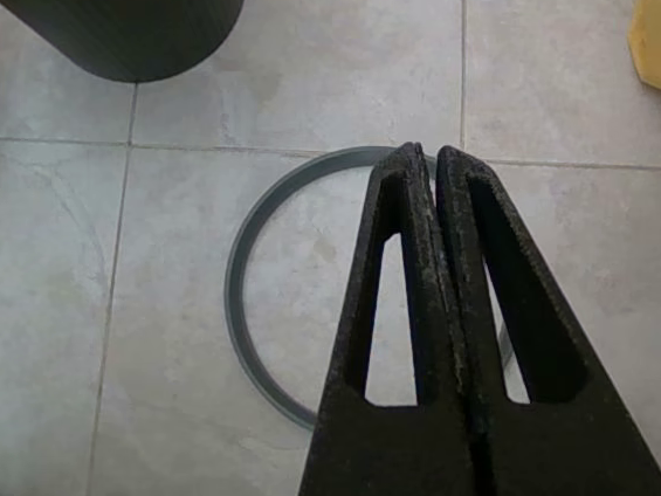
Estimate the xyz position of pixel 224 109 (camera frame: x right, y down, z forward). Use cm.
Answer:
(-9.8, -12.9, 69.7)

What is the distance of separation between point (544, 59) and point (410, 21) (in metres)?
0.130

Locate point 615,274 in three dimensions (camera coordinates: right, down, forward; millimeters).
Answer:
(250, 23, 652)

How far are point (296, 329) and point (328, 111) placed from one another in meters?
0.199

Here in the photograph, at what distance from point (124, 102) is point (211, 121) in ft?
0.273

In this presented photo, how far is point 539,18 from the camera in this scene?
2.259 ft

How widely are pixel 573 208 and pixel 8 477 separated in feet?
1.762

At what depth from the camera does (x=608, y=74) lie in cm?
67.7

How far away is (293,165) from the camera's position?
0.686 metres

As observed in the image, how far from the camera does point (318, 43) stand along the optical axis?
0.700 m

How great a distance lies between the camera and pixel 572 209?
663 mm

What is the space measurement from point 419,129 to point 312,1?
0.525 feet

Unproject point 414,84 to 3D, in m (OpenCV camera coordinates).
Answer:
(0.077, -0.151, 0.688)

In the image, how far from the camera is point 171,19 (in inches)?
23.36

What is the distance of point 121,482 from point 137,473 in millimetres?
15

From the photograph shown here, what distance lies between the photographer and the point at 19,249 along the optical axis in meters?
0.692

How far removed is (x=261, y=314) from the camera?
2.190ft

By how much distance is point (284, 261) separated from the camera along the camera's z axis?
673 mm
